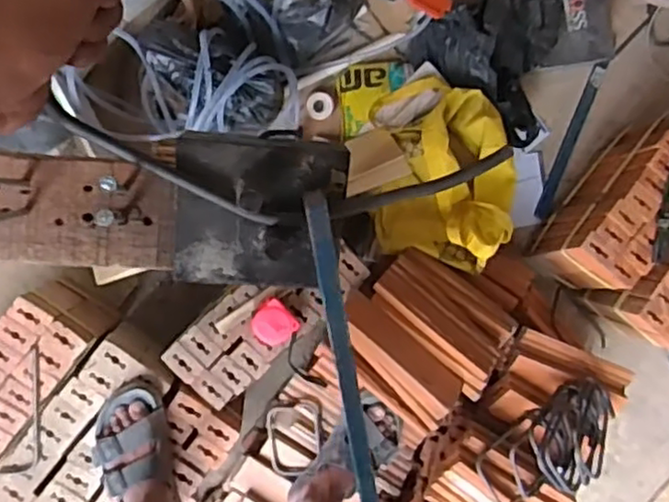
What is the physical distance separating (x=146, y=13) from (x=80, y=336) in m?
0.552

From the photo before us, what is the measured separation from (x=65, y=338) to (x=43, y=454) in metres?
0.193

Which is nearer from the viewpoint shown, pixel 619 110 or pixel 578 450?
pixel 578 450

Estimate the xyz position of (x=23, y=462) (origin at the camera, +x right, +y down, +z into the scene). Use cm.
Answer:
(-49.6, 33.7, 107.1)

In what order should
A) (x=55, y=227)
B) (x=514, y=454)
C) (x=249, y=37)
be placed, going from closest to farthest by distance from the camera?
1. (x=55, y=227)
2. (x=514, y=454)
3. (x=249, y=37)

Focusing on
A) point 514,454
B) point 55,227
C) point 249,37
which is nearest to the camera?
point 55,227

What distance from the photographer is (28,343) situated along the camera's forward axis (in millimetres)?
1053

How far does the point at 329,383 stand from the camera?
1.149m

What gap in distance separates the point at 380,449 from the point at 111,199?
2.856ft

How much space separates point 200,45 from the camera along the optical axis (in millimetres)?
1053

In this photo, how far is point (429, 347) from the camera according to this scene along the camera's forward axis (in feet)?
3.511

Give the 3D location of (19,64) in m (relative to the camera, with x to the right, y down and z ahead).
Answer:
(-0.129, -0.076, 0.275)

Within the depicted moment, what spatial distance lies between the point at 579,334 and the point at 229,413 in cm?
76.3

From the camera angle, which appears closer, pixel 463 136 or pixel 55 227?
pixel 55 227

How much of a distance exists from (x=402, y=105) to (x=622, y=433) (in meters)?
0.875

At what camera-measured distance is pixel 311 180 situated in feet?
1.175

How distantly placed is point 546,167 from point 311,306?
608mm

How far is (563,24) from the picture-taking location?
1251mm

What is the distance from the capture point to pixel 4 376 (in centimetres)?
105.4

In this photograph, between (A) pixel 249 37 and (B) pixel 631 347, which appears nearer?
(A) pixel 249 37

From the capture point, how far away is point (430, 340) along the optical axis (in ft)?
3.525

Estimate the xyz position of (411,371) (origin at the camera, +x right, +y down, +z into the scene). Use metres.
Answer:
(0.124, 0.195, 1.064)

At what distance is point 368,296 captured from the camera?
43.47 inches
